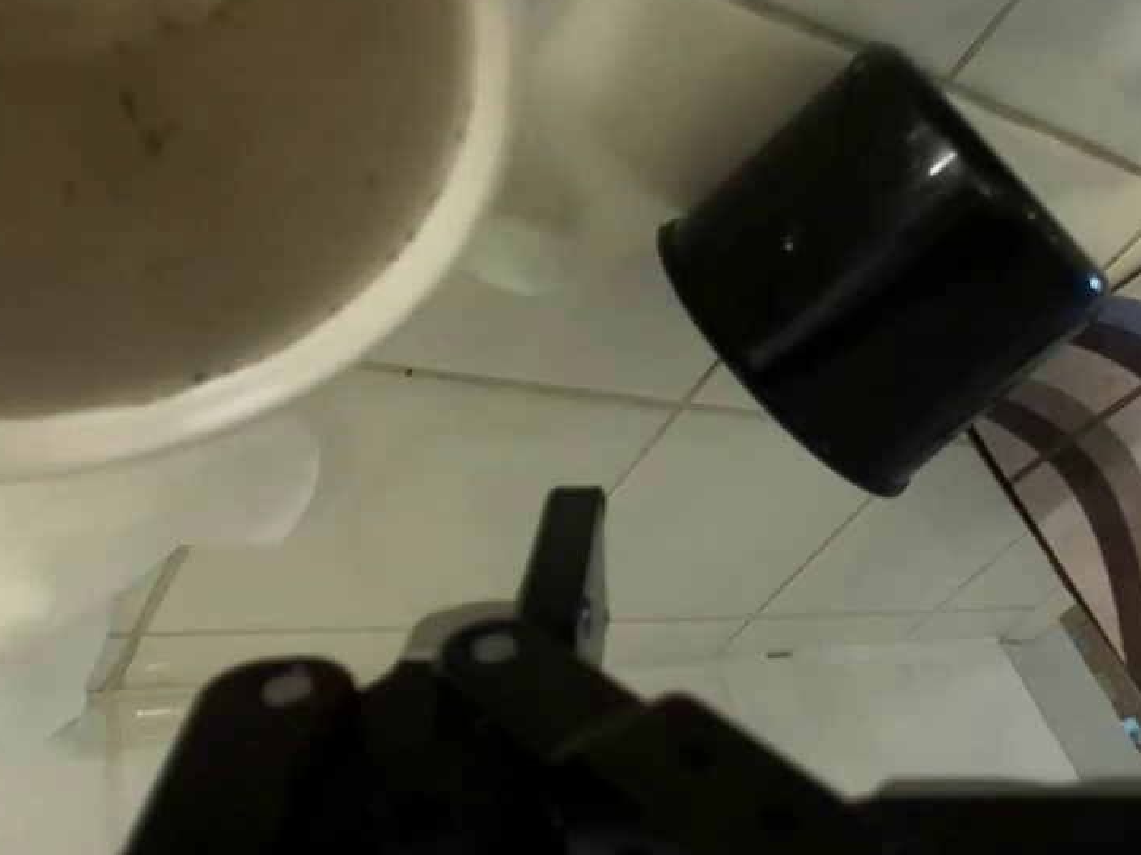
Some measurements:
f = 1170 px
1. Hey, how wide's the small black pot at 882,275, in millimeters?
Maybe 61 millimeters.
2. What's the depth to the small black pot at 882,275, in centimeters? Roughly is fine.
Around 21 centimeters.
